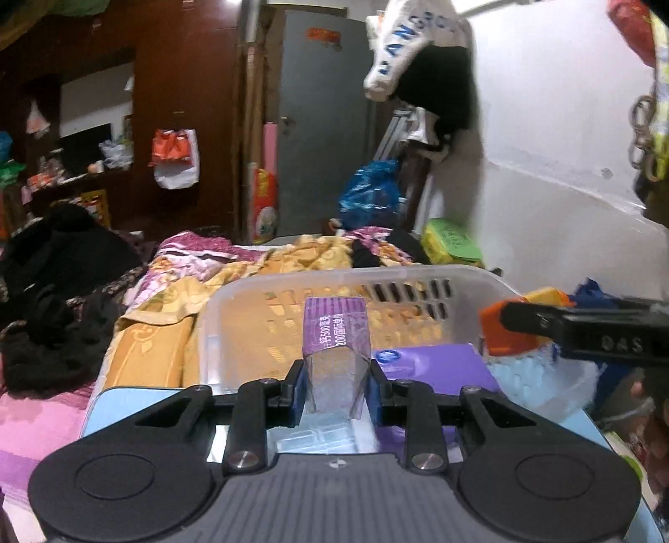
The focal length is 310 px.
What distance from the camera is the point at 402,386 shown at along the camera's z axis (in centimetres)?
10.8

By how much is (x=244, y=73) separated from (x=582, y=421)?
2.716 meters

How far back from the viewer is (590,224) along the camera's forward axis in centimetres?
61.9

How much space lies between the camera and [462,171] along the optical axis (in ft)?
3.932

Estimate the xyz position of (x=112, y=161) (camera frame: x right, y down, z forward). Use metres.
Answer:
(-1.735, -1.054, 1.813)

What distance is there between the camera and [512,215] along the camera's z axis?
3.087ft

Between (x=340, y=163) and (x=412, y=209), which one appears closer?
(x=412, y=209)

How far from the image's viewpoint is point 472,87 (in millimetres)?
1009

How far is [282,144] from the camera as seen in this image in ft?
7.571

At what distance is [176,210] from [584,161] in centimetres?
243.8

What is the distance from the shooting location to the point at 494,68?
0.852 m

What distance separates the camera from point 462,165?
3.926ft

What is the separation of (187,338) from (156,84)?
6.649ft

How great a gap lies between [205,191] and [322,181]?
0.989 meters

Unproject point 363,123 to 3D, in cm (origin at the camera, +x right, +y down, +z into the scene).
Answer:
(25.1, -147.6, 236.3)

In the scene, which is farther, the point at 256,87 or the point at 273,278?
the point at 256,87

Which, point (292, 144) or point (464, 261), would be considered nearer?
point (464, 261)

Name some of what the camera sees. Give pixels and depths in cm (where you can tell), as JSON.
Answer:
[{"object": "translucent white basket", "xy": [293, 288], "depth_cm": 26.4}, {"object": "purple label", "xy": [337, 334]}, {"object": "purple box", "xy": [435, 364], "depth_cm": 24.1}]
